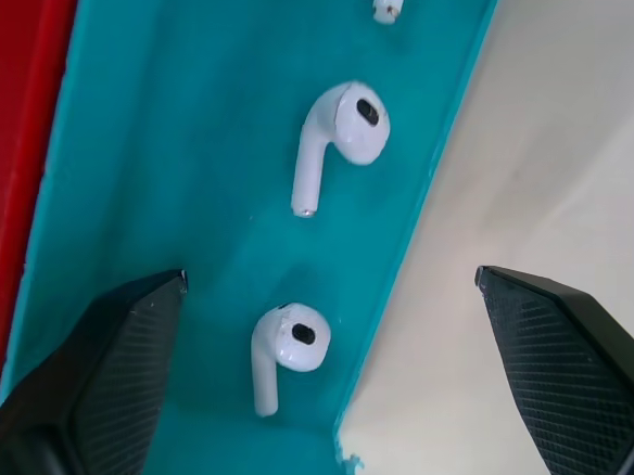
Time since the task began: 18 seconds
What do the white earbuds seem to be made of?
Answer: They seem to be made of glossy plastic.
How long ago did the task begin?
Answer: The task began 18 seconds ago.
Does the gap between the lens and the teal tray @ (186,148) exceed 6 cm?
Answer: yes
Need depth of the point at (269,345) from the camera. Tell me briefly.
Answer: The distance from the camera to the point at (269,345) is 11.3 cm.
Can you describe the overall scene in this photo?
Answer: White wireless earbuds are spread out on a teal surface, with one of them cut off at the top edge. A red strip runs along the left side and a plain pale surface fills the right. Two dark, ridged gripper fingers reach in from the lower corners.
